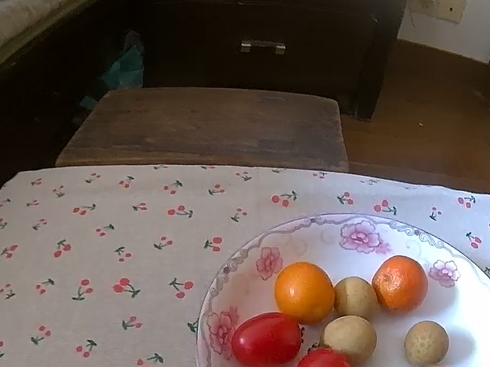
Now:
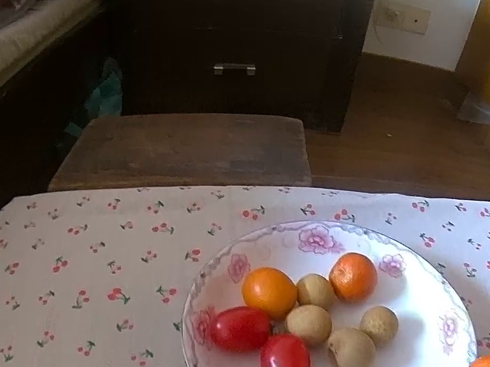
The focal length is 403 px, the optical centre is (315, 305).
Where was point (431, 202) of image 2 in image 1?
[478, 198]
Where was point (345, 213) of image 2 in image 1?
[386, 205]
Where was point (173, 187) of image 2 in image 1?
[194, 166]
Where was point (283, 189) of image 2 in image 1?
[318, 173]
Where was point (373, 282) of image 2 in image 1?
[423, 292]
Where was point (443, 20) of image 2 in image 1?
[478, 10]
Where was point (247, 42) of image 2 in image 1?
[278, 19]
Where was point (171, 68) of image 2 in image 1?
[196, 43]
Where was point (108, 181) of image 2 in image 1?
[122, 157]
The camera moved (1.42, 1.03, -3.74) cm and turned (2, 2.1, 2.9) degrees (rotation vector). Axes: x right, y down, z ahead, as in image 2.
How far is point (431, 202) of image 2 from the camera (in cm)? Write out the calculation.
In image 1: (478, 198)
Lens distortion: too large to triangulate
Depth ≈ 38.3 cm
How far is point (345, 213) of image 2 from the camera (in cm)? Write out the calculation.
In image 1: (386, 205)
Lens distortion: small
Corrected for the turn = (386, 205) rotated by (-2, -2.1, -2.9) degrees = (366, 217)
Parallax in x = 366 - 345 = 21 px
Pixels from centre = 366 - 315 = 51 px
Depth = (focal length × move right - pixels from centre × move ahead) / parallax = (403 × 1.42 - 51 × (-3.74)) / 21 = (572.26 - (-190.74)) / 21 = 763 / 21 = 36.3 cm
